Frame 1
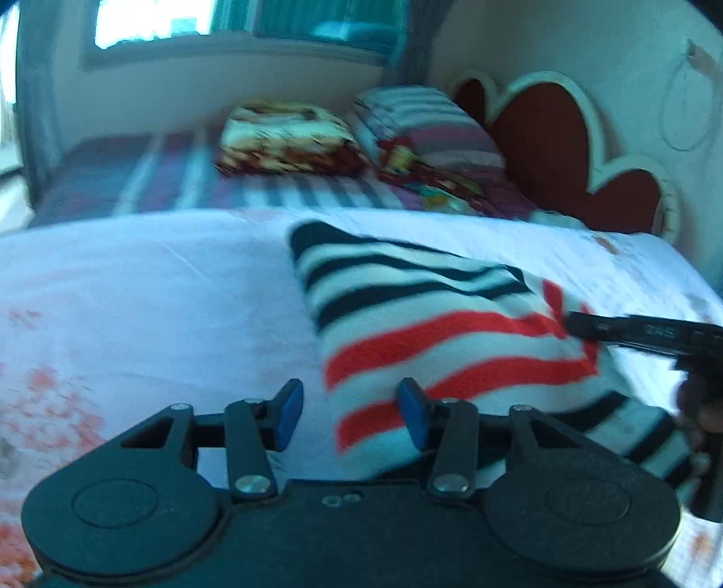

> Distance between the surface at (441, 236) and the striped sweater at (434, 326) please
21.9 cm.
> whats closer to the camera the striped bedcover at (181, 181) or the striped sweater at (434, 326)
The striped sweater.
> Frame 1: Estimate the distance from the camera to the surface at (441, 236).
36.0 cm.
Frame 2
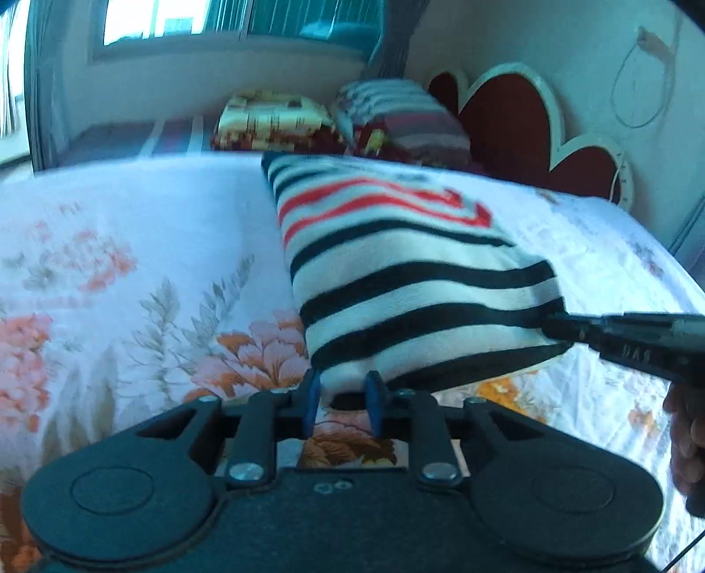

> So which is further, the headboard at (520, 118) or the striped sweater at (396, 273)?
The headboard.
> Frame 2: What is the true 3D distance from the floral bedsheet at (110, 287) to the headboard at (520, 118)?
159.8 cm.
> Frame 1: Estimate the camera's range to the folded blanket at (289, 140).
95.0 cm.
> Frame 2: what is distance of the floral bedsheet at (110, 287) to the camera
20.3 cm.
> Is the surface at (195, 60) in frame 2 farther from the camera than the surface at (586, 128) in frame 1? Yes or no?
Yes.
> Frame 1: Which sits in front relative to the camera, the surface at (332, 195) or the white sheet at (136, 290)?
The white sheet at (136, 290).
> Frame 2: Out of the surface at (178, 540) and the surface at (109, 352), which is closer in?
The surface at (178, 540).
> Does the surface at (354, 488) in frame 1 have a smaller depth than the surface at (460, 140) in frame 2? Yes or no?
Yes.
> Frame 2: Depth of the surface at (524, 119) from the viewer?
115.6 cm.
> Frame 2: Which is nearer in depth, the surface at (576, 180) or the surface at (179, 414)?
The surface at (179, 414).
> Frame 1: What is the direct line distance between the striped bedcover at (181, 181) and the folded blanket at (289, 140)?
36.3 cm.
